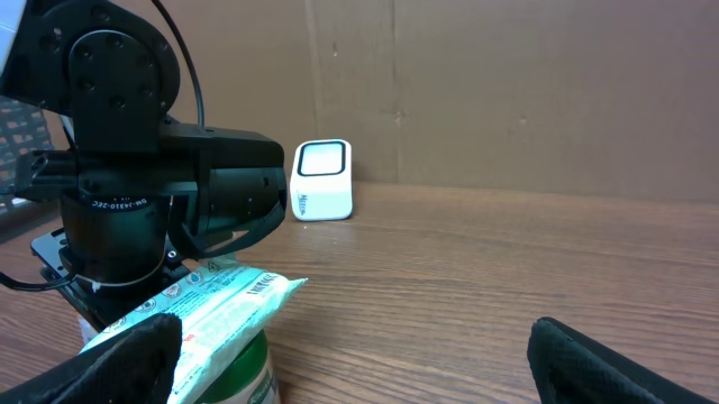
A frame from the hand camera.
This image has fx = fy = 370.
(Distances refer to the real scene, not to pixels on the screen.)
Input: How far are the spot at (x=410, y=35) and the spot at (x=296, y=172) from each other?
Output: 268 millimetres
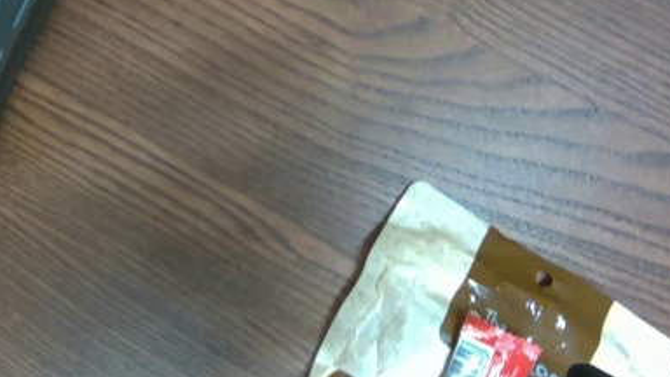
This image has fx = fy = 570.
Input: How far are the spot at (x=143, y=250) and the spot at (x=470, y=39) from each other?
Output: 197 millimetres
